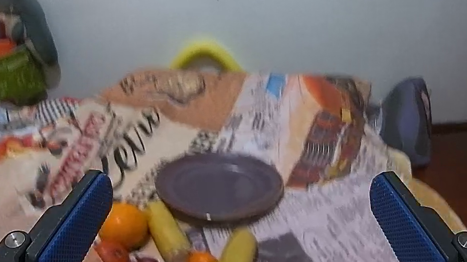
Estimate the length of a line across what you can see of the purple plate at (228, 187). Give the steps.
True size: about 18.7 cm
Edge pixels: (155, 185), (282, 189)
Size in pixels = sqrt((282 - 155)^2 + (189 - 185)^2) = 127 px
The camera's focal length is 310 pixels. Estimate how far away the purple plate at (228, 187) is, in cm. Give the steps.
Depth = focal length * true size / size in pixels = 310 * 18.7 / 127 = 45.6 cm
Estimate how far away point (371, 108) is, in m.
0.81
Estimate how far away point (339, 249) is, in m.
0.33
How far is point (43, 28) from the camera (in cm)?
142.4
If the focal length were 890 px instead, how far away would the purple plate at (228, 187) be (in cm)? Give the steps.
Depth = focal length * true size / size in pixels = 890 * 18.7 / 127 = 131.0 cm
